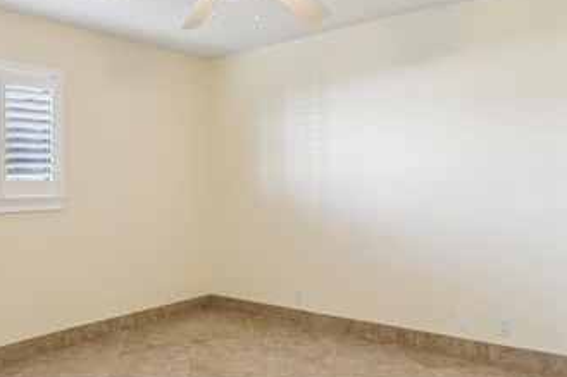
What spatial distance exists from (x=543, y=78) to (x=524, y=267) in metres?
1.34

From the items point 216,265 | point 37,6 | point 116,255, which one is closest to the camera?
point 37,6

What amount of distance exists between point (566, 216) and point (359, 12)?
2.13 meters

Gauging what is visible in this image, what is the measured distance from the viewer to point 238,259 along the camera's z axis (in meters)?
5.24

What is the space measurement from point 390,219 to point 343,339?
1.12m

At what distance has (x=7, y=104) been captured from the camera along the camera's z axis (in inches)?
144

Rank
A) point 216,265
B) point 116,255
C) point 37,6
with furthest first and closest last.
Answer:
point 216,265
point 116,255
point 37,6

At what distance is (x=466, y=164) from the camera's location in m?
3.95

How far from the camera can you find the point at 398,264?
4.24m

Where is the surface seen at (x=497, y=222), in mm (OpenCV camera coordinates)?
(1554, 255, 3825)

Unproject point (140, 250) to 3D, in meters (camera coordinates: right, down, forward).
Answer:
(-1.40, 0.60, 4.72)

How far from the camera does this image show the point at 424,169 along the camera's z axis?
412 cm

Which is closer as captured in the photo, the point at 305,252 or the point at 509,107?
the point at 509,107

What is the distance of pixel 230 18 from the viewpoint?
13.2 feet

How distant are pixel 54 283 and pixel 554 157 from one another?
390 cm

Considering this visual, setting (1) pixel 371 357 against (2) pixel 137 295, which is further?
(2) pixel 137 295

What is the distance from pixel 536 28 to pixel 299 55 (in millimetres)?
1990

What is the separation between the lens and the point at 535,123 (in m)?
3.68

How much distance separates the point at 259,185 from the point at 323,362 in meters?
1.96

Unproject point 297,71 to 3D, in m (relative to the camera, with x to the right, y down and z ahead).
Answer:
(0.11, -1.13, 4.81)

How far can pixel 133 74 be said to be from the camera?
4652mm

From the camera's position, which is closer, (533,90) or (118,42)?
(533,90)

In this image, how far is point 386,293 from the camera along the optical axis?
14.1 ft
